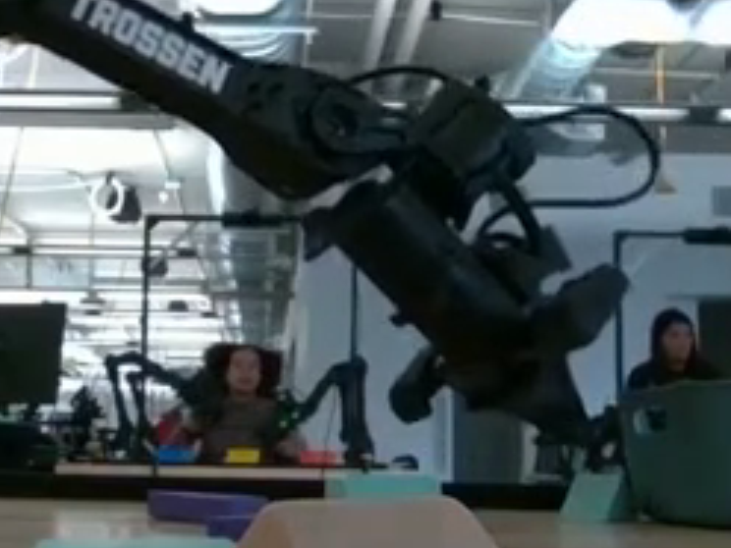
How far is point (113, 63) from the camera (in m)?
0.518
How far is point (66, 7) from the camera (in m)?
0.499
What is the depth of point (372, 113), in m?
0.538
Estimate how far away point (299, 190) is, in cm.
56.9
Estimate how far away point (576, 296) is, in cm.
50.3
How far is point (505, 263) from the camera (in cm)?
57.3
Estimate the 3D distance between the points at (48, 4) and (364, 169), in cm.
20.9
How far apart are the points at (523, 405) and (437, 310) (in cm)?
7.7
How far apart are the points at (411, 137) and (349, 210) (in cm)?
5.4
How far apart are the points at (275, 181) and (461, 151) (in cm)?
11.1
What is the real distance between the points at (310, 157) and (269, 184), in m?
0.052
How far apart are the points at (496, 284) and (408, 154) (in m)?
0.095
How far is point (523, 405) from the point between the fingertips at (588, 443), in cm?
6.1
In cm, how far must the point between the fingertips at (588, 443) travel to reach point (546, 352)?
11.0
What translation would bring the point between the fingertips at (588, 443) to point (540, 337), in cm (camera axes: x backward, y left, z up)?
8.3, 5.4, 6.4
